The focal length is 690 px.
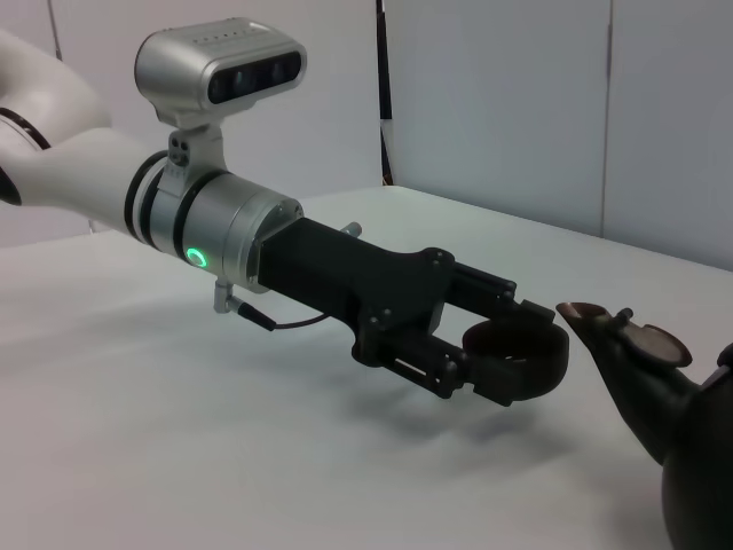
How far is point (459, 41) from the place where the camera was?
0.824 m

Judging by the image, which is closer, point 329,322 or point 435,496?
point 435,496

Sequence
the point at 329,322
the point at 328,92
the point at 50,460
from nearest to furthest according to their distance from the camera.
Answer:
the point at 50,460, the point at 329,322, the point at 328,92

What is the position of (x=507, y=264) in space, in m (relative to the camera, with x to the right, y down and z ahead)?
(0.121, -0.011, 0.630)

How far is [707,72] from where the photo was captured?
570 millimetres

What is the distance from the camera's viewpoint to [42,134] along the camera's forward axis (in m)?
0.381

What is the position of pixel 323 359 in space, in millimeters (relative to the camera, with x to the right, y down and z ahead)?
(-33, 54, 456)

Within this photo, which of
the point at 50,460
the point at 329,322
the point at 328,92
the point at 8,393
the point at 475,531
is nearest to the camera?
the point at 475,531

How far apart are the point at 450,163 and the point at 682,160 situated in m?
0.340

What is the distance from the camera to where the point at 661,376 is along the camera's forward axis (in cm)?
26.0

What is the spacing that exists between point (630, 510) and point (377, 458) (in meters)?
0.117

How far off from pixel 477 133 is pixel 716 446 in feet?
2.180

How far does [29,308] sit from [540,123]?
52.8 cm

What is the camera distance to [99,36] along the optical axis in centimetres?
74.9

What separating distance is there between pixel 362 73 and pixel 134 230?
61.6 centimetres

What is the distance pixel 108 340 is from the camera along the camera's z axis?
50.3 centimetres

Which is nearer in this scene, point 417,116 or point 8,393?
point 8,393

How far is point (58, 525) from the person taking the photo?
307 mm

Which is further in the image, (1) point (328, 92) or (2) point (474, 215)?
(1) point (328, 92)

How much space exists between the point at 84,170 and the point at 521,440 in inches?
10.62

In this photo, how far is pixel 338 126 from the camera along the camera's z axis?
0.930 m

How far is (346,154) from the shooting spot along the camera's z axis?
0.948m

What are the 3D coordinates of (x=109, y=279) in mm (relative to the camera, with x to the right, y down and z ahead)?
(-245, 2, 646)
